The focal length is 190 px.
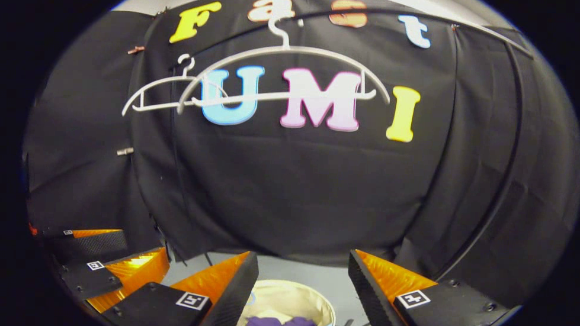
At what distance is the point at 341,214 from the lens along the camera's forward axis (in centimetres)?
94.5

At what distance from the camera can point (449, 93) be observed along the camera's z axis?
28.55 inches

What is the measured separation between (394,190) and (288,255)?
0.778 metres

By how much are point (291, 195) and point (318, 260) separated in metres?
0.531

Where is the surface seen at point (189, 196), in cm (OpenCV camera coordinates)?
(-58.7, 21.2, 97.7)

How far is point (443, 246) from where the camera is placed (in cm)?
67.9

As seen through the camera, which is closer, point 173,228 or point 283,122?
point 283,122

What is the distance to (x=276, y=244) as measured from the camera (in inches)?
40.20

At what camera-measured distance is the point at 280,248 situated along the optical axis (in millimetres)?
1032

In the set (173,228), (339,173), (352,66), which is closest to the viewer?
(352,66)

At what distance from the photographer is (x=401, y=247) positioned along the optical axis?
0.929m

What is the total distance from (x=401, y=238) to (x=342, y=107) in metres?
0.989

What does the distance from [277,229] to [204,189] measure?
479 mm

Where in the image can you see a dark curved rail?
(448,21)

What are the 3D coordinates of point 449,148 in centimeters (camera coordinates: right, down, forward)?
(91.1, -11.1, 81.1)

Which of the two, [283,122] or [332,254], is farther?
[332,254]

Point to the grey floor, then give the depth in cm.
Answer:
[306,268], 100.0 cm

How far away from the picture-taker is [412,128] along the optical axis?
0.808m

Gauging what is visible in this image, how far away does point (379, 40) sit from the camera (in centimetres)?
65.1
